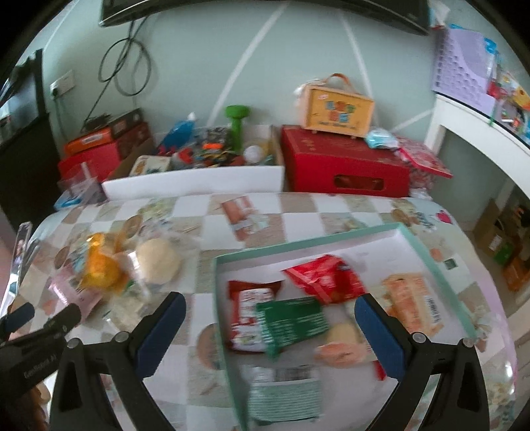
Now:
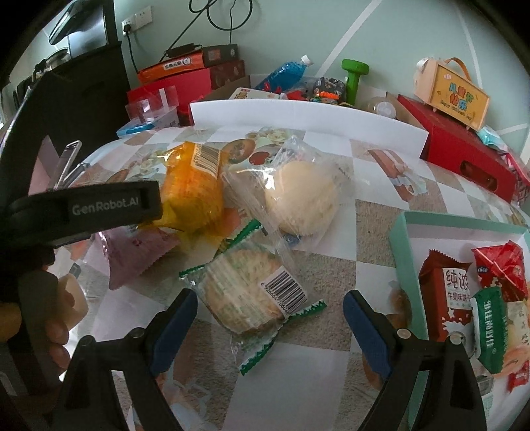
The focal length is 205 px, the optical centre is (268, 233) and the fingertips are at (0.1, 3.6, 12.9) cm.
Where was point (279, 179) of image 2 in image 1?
[138, 256]
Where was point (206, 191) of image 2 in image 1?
[107, 267]
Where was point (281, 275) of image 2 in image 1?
[141, 307]
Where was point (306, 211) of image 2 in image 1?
[153, 272]
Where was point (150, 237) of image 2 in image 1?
[88, 295]
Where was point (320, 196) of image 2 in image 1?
[162, 260]
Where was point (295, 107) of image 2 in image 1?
[171, 178]
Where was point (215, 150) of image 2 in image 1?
[113, 235]
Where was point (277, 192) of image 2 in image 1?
[138, 263]
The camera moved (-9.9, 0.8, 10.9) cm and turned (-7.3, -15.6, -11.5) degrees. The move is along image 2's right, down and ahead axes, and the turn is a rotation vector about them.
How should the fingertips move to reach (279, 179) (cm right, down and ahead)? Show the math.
Same point in image 1: (138, 256)
Lens distortion: too large to triangulate
Estimated depth ≈ 13.1 cm
Right of the camera = (x − centre x) × depth ÷ focal length = (279 − 268) × 13.1 ÷ 205 = 0.7 cm
Down from the camera = (y − centre y) × depth ÷ focal length = (179 − 233) × 13.1 ÷ 205 = -3.5 cm
From the fingertips = (right, down, depth) − fingertips = (0.7, -3.5, 13.1) − (0.1, 3.6, 12.9) = (0.6, -7.1, 0.2) cm
Between the fingers? no
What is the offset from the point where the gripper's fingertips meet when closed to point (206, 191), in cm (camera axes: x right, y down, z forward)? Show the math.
Same point in image 1: (107, 267)
Lens distortion: too large to triangulate
Estimated depth ≈ 13.6 cm
Right of the camera ≈ -4.3 cm
Down from the camera ≈ -2.9 cm
From the fingertips = (right, down, depth) − fingertips = (-4.3, -2.9, 13.6) − (0.1, 3.6, 12.9) = (-4.4, -6.5, 0.7) cm
Between the fingers? no
